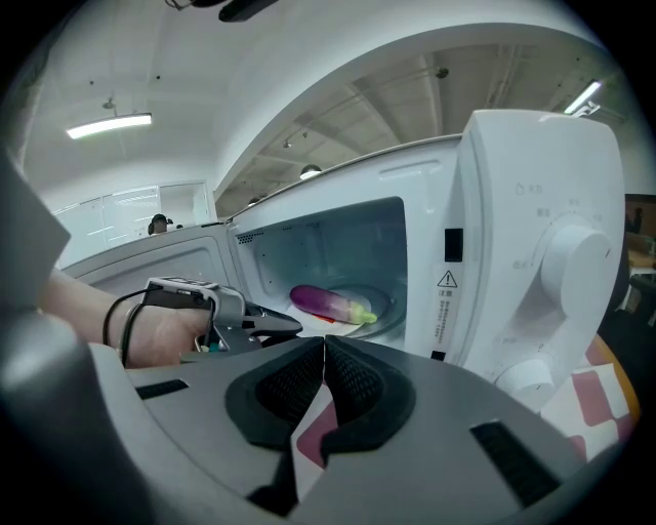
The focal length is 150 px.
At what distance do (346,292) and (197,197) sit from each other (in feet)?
12.31

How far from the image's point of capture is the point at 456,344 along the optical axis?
88 mm

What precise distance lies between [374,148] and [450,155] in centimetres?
615.5

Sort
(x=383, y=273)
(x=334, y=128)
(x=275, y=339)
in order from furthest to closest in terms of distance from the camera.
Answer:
(x=334, y=128)
(x=383, y=273)
(x=275, y=339)

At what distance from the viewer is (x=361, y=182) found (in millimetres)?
110

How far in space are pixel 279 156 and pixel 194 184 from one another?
2492 mm

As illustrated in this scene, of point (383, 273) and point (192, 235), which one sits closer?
point (192, 235)

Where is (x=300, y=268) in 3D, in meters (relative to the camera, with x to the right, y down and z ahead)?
(-0.073, 0.021, 0.435)

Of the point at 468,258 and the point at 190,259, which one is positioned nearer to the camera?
the point at 468,258

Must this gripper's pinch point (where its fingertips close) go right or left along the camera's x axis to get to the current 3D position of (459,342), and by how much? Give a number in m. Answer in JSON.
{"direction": "right", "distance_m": 0.104}

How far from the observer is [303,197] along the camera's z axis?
0.478 ft

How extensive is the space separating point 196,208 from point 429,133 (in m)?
6.81

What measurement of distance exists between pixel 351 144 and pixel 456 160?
5.62 m

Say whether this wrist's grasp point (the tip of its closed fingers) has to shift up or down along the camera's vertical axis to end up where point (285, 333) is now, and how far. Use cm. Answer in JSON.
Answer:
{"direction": "down", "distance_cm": 4.6}

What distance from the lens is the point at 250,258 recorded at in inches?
11.66

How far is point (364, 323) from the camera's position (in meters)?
0.24

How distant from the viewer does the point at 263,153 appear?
348.1cm

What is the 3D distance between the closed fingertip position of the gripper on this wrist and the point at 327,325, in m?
0.15

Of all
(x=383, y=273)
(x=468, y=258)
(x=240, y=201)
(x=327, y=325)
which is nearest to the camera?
(x=468, y=258)

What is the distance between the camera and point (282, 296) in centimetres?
36.5

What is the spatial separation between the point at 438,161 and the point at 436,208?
0.03 metres

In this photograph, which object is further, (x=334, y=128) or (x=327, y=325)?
(x=334, y=128)

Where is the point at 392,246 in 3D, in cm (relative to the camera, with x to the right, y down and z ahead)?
(15.3, -3.3, 34.4)

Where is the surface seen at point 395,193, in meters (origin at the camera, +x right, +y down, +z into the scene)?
(0.048, -0.047, 0.098)

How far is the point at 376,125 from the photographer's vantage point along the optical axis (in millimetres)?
3384

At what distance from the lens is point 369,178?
0.346 feet

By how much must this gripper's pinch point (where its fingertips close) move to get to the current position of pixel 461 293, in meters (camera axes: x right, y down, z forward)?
(0.100, -0.030, -0.021)
